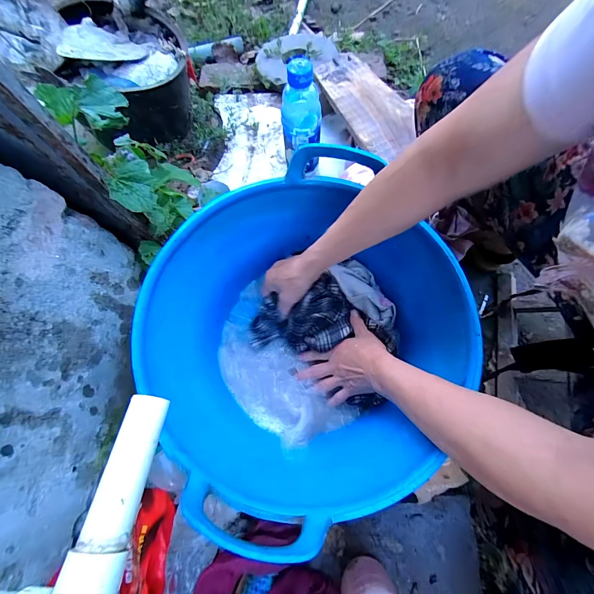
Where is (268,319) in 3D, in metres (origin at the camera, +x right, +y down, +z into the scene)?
(-0.045, 0.036, 0.461)

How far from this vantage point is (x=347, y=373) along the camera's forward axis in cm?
39.6

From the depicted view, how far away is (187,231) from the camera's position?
1.252 feet

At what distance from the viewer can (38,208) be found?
0.301 metres

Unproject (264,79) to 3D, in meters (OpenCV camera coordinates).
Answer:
(-0.080, -0.533, 0.696)

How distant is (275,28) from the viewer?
87.5 centimetres

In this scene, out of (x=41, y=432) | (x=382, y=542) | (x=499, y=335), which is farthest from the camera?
(x=499, y=335)

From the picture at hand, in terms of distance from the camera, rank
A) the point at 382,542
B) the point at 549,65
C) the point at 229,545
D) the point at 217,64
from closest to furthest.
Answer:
the point at 549,65
the point at 229,545
the point at 382,542
the point at 217,64

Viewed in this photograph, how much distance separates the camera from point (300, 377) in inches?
17.85

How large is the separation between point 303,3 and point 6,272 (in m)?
1.149

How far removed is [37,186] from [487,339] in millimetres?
743

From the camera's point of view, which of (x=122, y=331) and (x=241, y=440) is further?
(x=122, y=331)

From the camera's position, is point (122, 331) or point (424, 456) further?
point (122, 331)

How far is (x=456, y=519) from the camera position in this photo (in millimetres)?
424

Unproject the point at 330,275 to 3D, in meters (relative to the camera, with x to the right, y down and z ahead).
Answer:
(0.052, -0.033, 0.445)

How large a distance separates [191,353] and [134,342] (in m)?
0.111

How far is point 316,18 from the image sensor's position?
891 mm

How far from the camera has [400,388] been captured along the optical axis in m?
0.303

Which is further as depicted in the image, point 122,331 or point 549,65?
point 122,331

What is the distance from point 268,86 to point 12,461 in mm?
814

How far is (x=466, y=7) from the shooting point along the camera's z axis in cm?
89.1

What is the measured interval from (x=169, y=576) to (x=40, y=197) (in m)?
0.473

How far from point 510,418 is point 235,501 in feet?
0.837
